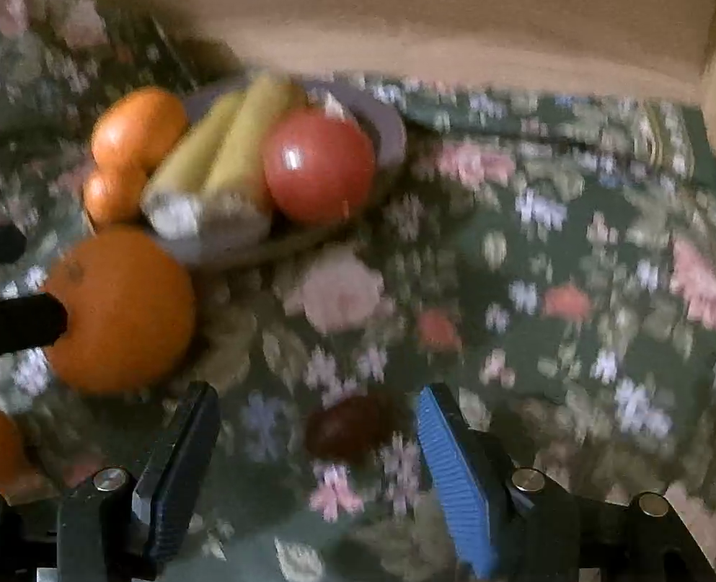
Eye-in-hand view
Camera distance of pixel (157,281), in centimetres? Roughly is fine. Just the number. 14
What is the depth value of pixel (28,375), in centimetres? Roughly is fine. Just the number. 16
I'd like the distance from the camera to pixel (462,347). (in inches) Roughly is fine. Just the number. 7
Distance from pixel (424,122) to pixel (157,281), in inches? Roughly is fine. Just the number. 8
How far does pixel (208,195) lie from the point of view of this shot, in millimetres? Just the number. 184
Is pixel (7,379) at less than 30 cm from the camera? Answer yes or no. yes
